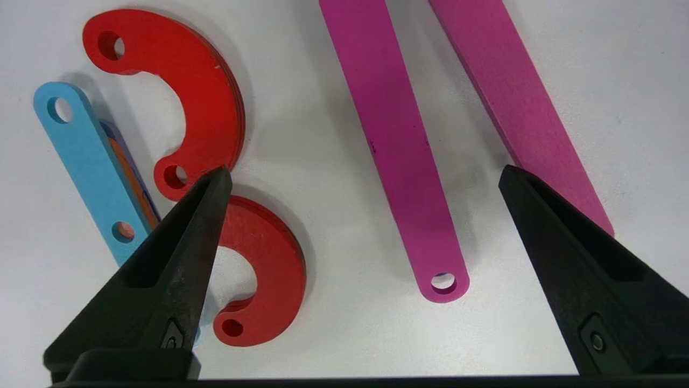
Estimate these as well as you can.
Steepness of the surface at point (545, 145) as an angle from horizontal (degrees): 1
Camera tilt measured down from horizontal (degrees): 71
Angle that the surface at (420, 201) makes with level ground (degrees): 1
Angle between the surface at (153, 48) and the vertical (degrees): 88
